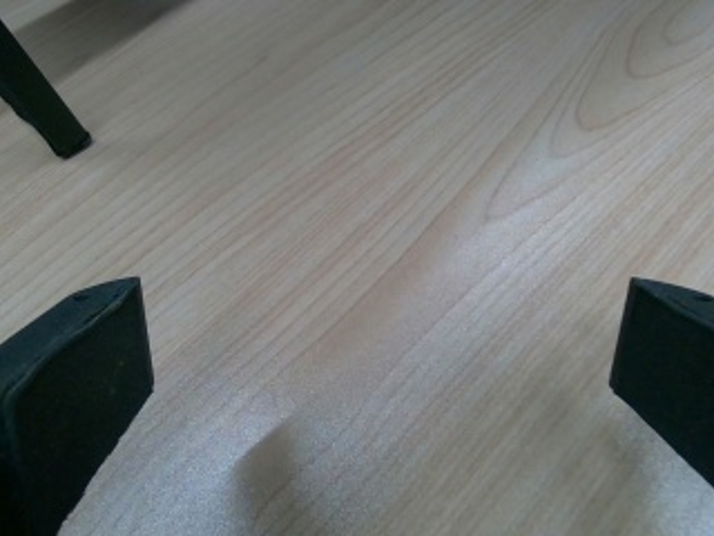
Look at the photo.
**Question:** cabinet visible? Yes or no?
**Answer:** No.

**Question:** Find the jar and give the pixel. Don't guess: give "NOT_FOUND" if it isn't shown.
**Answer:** NOT_FOUND

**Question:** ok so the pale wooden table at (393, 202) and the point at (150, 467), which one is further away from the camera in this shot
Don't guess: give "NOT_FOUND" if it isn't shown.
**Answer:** The pale wooden table at (393, 202) is further.

